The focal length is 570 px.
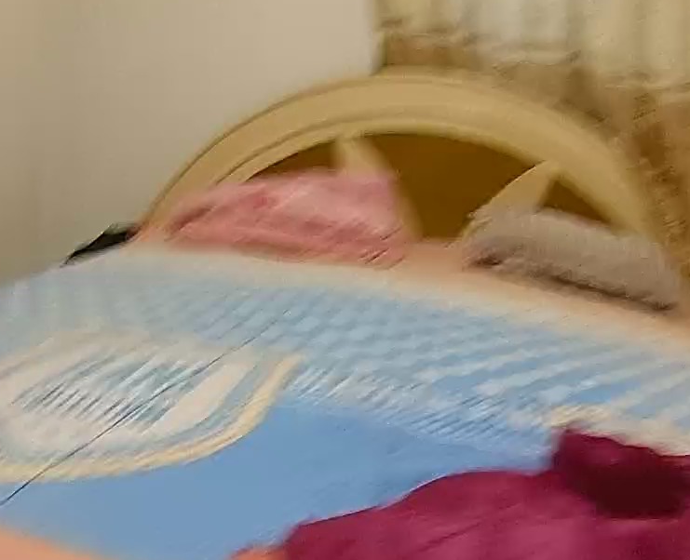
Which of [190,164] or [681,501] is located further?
[190,164]

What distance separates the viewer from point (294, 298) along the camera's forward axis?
2.985 ft

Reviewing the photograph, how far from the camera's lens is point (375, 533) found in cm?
28.5

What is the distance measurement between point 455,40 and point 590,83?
411mm

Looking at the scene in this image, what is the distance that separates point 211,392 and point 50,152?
1805mm

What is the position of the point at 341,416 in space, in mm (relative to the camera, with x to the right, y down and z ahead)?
(-3, 119, 496)

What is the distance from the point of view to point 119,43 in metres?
1.813

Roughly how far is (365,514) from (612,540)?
162 mm

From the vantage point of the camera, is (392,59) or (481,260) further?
(392,59)

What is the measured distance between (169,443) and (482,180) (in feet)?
4.632

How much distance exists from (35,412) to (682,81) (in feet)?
5.984

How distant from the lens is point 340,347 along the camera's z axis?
2.280 feet

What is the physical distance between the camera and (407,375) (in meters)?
0.628

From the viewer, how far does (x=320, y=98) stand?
1.701m

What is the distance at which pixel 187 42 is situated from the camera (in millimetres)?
1780

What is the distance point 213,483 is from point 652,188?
1621 mm

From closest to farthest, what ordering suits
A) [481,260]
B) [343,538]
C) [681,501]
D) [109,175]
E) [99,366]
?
[343,538], [681,501], [99,366], [481,260], [109,175]

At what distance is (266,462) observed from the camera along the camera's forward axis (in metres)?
0.403

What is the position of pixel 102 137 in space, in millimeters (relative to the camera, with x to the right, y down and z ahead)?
(-822, -546, 1880)

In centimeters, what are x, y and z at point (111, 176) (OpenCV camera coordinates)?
(-79.4, -39.9, 189.4)

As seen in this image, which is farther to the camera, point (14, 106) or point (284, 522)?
point (14, 106)

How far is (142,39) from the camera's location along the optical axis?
1803 millimetres

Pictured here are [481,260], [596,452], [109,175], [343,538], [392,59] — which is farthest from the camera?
[109,175]
